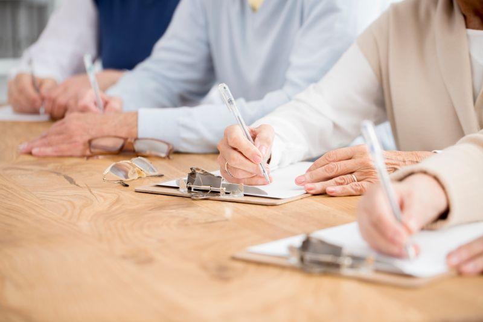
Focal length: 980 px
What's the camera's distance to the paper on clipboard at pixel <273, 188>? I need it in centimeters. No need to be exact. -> I'd estimate 125 cm.
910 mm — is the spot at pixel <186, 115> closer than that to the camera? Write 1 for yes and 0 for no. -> 0
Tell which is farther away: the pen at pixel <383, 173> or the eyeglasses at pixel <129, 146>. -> The eyeglasses, it's more distant.
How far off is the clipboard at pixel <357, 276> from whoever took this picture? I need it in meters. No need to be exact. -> Approximately 0.94 m.
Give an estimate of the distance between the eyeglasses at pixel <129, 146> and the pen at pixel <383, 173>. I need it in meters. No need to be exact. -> Roughly 0.71 m.
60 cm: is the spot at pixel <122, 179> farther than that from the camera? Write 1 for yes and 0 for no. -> 1
